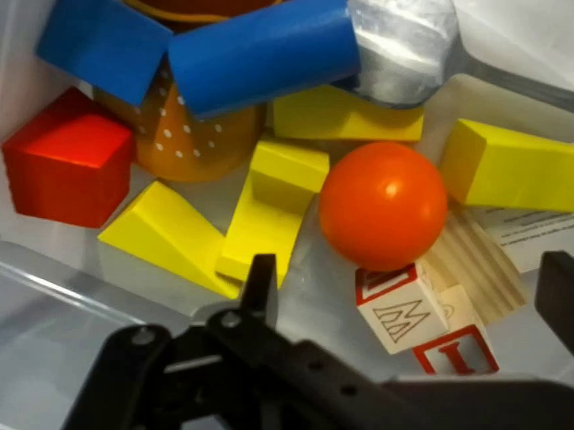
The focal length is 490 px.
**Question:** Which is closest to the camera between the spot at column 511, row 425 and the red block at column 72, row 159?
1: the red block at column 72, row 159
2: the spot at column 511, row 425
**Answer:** 2

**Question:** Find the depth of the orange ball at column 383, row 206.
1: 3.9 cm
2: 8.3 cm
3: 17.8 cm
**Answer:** 3

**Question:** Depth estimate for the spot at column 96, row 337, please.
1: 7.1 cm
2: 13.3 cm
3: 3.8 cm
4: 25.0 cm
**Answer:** 4

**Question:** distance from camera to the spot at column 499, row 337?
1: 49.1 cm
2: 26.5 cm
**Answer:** 2

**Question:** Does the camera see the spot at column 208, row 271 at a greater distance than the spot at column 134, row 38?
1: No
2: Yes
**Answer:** 2

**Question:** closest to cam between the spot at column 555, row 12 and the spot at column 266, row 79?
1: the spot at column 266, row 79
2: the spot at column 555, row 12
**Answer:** 1

